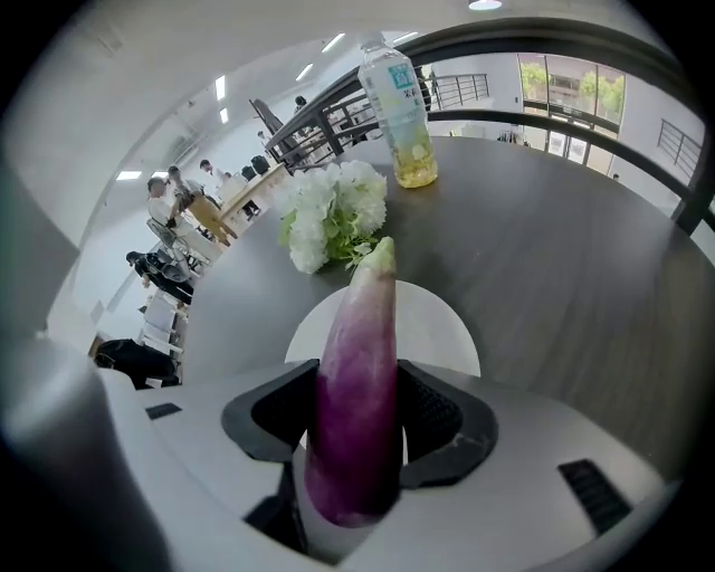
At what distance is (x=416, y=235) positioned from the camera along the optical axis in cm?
17.5

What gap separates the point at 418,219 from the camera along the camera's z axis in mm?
188

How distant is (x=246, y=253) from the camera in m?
0.351

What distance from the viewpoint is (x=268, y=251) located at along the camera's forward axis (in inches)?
11.76

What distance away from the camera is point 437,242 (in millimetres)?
158

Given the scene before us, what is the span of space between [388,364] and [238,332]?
0.225 meters

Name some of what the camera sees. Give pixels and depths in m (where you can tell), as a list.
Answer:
- purple eggplant [359, 380]: 0.065 m
- plate [444, 327]

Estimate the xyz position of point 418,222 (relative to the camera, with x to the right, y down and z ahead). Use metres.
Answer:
(0.070, -0.069, 0.184)

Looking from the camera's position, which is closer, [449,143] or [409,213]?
[409,213]

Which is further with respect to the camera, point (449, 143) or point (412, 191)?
point (449, 143)

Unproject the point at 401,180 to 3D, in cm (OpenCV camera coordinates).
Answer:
(6.6, -15.4, 23.0)

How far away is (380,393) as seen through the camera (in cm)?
6.4

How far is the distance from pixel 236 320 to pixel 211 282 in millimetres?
248

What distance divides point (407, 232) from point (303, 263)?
12.0cm

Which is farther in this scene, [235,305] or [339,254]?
[235,305]

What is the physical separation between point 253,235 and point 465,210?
471 millimetres

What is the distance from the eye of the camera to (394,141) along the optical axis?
17.7 cm

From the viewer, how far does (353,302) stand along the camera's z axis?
3.42 inches
